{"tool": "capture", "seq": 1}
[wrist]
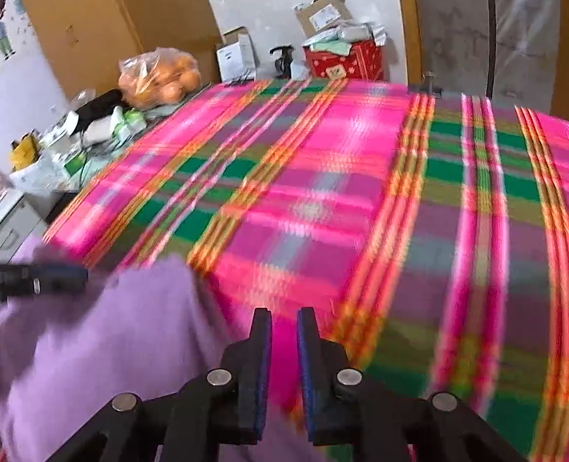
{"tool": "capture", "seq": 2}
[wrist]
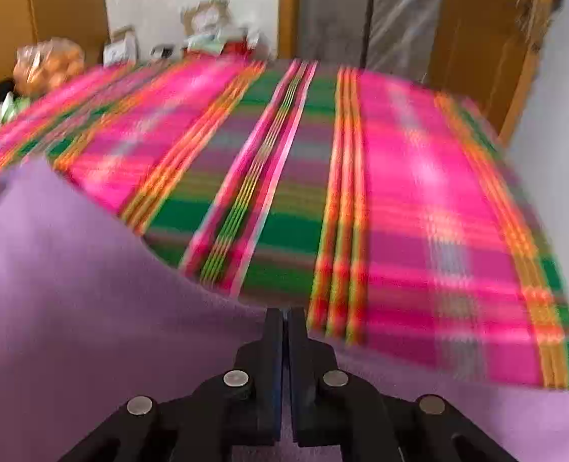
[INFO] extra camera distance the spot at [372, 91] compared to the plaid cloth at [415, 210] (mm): 172
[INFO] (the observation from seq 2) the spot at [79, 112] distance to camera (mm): 342
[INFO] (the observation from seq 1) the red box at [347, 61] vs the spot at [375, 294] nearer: spot at [375, 294]
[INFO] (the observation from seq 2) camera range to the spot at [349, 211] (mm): 210
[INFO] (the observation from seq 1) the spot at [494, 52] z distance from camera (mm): 1145
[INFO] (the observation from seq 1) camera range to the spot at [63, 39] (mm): 1009
